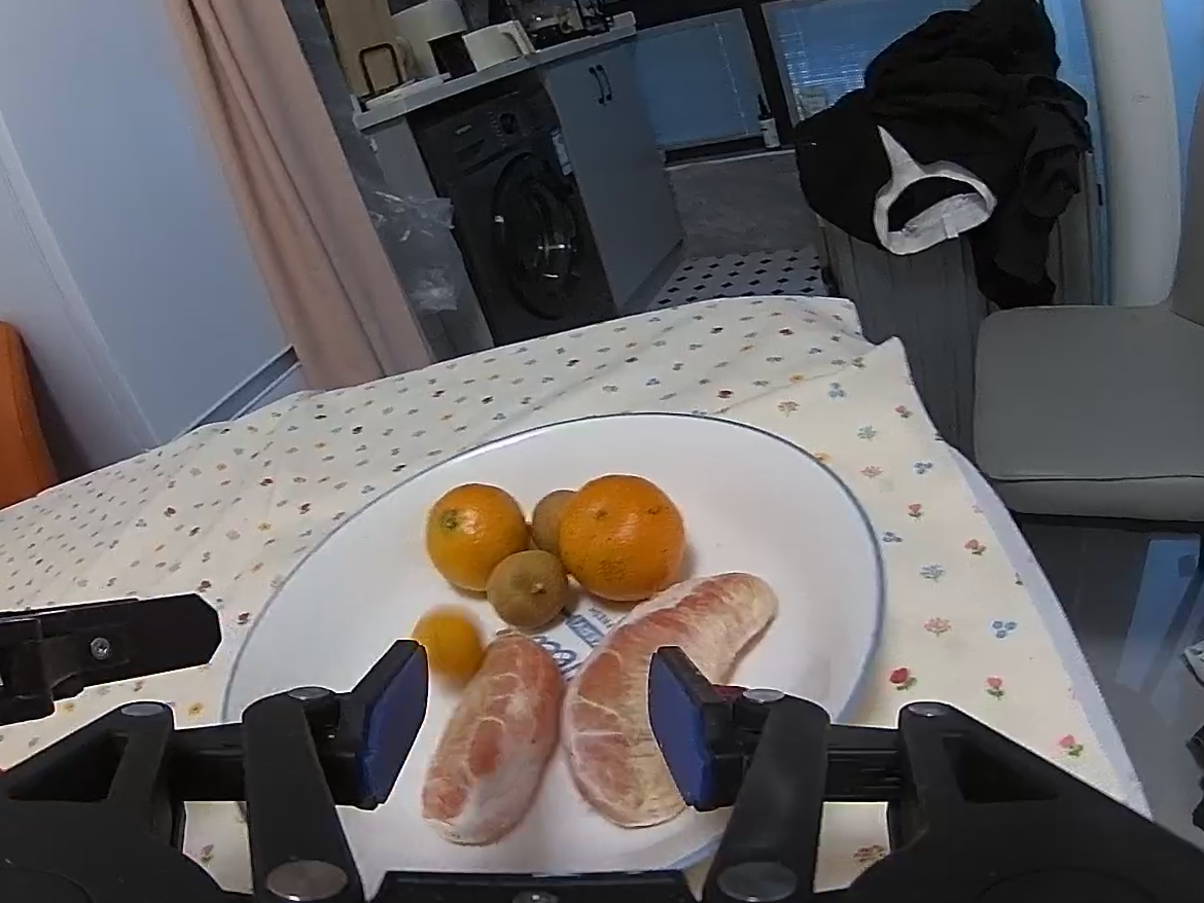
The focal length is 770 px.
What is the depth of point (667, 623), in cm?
22.0
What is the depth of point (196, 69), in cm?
104.7
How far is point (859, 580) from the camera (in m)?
0.19
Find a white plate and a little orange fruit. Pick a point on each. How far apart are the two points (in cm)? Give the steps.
White plate: pixel (760, 509), depth ≈ 24.9 cm
Little orange fruit: pixel (624, 528), depth ≈ 24.3 cm
Gap in the image plane ≈ 4.7 cm
Depth gap = 24.9 − 24.3 = 0.6 cm
Straight-line distance = √(gap in the image plane² + depth gap²) = √(4.7² + 0.6²) = 4.7 cm
